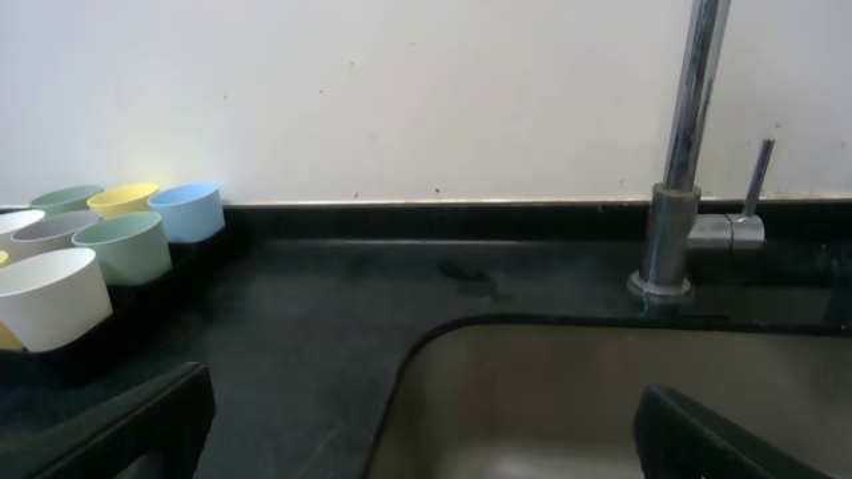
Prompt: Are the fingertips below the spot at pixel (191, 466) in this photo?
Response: no

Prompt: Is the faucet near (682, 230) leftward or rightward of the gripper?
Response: right

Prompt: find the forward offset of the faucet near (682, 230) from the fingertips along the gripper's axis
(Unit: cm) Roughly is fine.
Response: approximately 26 cm

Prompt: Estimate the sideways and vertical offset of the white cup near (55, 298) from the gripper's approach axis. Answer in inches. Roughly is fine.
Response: left: 12 in; down: 5 in

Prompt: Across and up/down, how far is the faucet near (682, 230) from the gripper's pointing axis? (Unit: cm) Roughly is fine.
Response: right: 21 cm; down: 9 cm

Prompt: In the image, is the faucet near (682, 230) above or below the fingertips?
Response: above

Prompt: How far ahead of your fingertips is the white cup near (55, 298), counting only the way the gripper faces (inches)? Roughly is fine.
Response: approximately 8 in

